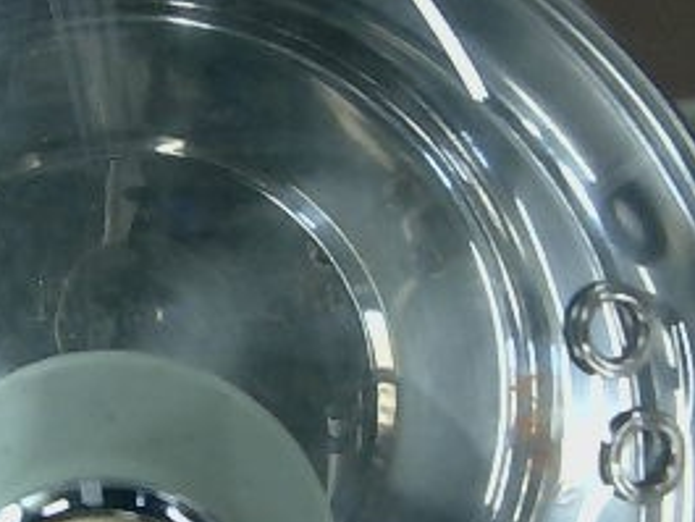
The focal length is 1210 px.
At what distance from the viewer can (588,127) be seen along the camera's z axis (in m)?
0.22

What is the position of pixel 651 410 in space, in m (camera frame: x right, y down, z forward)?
(0.055, 0.027, 0.233)

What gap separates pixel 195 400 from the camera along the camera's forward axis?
0.567ft

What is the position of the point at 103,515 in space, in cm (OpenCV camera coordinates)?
(-3.0, 3.2, 15.1)

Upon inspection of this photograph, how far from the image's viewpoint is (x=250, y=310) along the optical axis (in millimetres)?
272

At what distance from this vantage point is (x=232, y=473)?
0.17m

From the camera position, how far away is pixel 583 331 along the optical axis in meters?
0.24

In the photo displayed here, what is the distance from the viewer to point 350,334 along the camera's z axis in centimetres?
27.0

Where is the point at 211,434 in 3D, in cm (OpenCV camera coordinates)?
(-1.9, 2.4, 17.0)

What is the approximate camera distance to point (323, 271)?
0.877 feet

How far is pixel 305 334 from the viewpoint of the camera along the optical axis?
0.27 meters

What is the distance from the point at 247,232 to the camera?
26.6cm
